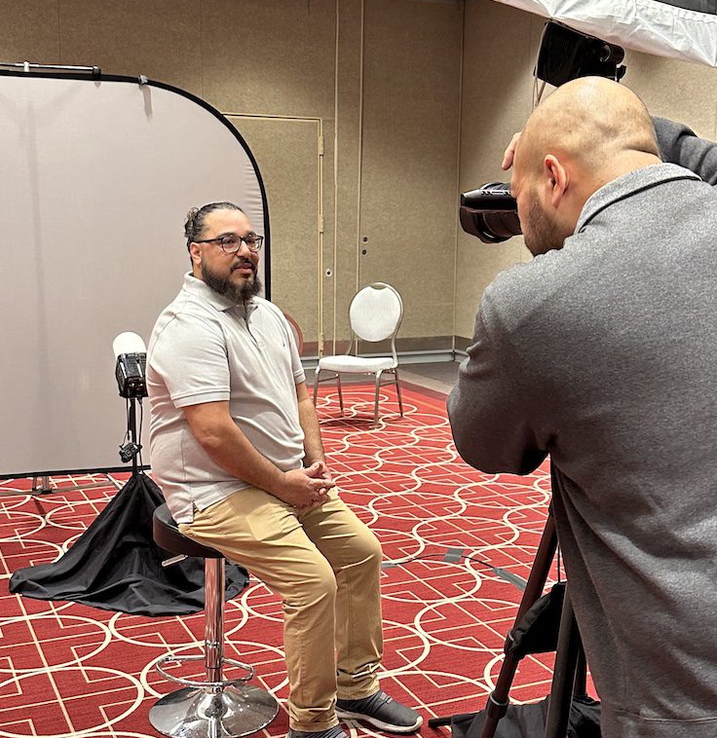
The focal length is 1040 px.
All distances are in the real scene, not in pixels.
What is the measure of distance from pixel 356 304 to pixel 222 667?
4902mm

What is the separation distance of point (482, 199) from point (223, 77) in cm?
789

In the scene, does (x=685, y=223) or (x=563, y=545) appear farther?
(x=563, y=545)

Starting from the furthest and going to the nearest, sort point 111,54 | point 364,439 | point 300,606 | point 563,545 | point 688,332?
1. point 111,54
2. point 364,439
3. point 300,606
4. point 563,545
5. point 688,332

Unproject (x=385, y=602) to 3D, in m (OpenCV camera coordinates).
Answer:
(0.10, 0.87, 3.90)

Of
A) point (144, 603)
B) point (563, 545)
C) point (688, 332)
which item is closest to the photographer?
point (688, 332)

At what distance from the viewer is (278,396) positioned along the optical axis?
2910 mm

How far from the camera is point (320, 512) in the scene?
2924 mm

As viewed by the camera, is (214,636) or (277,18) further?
(277,18)

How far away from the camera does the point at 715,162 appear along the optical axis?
4.76 feet

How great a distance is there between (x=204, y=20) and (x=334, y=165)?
168 cm

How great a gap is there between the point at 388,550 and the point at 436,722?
5.09ft

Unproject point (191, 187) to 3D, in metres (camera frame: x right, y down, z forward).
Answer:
(-0.70, -0.76, 4.37)

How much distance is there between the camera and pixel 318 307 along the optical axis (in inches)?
377

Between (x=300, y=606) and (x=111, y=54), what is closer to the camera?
(x=300, y=606)

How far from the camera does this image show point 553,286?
43.3 inches

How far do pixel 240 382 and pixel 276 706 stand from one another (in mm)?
981

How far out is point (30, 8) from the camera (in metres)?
8.24

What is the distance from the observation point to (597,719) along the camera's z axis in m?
2.22

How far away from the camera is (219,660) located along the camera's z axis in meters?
3.04

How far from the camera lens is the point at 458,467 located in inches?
231

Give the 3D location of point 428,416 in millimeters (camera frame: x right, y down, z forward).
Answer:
(487, 329, 7284)

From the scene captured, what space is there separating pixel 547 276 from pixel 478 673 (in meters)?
2.44
